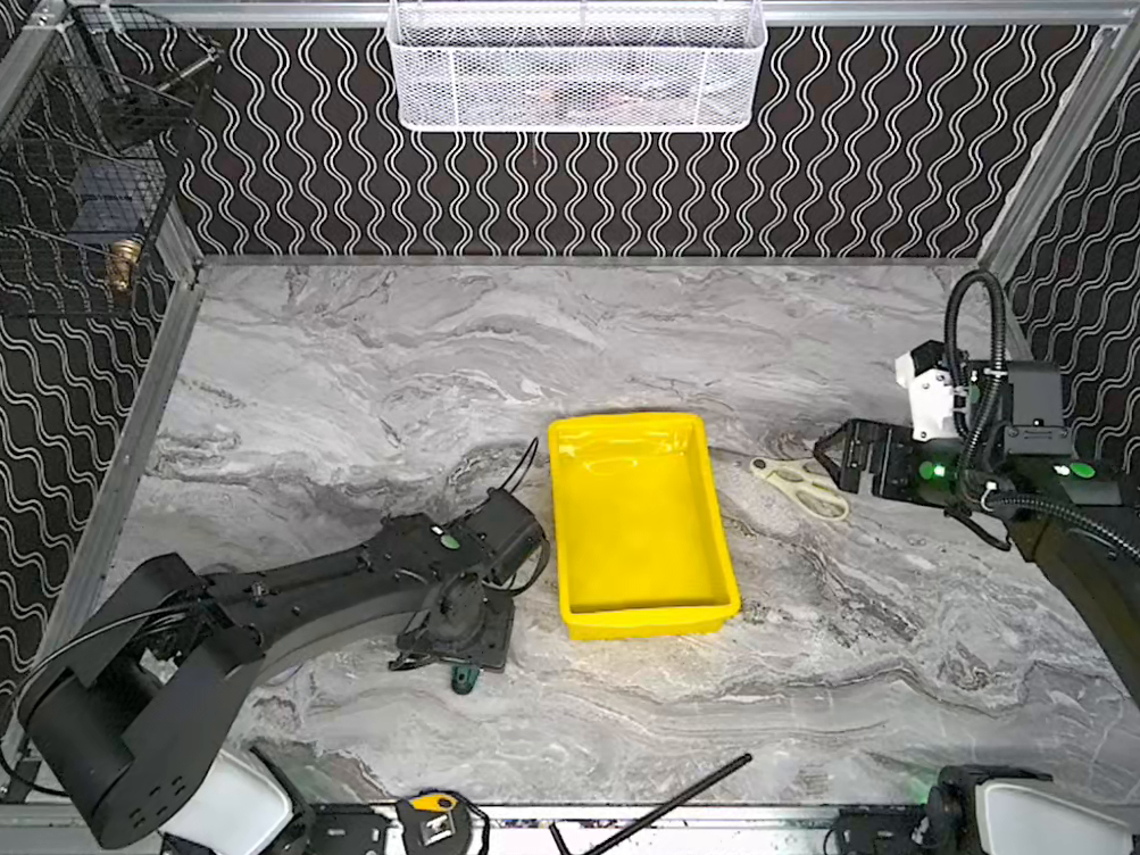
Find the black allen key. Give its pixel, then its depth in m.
(668, 804), 0.783 m
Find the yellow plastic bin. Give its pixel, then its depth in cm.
(642, 539), 94.0 cm
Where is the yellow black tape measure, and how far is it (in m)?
(435, 823), 0.750 m
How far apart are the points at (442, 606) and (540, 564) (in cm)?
13.0
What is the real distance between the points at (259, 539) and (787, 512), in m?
0.606
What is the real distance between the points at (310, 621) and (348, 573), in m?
0.053
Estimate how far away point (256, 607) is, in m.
0.492
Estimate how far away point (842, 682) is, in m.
0.860
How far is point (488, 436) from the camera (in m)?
1.049
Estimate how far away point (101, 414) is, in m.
1.051
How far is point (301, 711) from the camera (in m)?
0.843
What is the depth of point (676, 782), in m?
0.802
